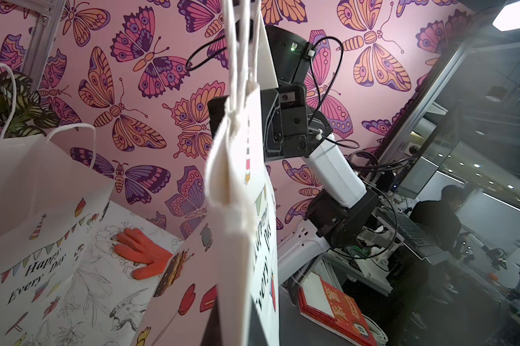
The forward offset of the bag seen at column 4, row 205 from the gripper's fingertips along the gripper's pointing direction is 25 cm.
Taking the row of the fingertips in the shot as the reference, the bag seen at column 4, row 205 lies above it.
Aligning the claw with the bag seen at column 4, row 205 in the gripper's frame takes 35 cm left and 15 cm down.
